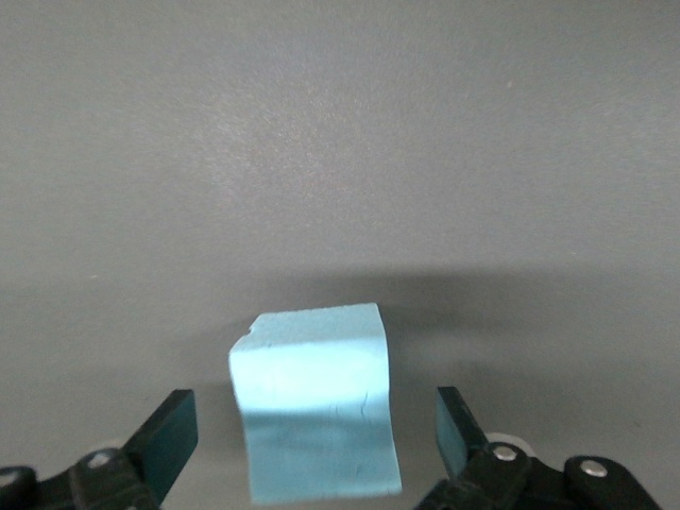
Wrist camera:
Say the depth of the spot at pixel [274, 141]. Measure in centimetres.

The camera is 19.5 centimetres from the spot at pixel [274, 141].

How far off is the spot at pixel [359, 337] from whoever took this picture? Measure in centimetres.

Looks like 14.6 centimetres.

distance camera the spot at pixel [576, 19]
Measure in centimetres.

About 18.7 centimetres from the camera.

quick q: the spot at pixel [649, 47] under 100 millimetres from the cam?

no

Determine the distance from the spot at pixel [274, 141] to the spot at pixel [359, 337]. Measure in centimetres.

~10.4 centimetres

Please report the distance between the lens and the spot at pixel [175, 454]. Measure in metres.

I'd say 0.133 metres.

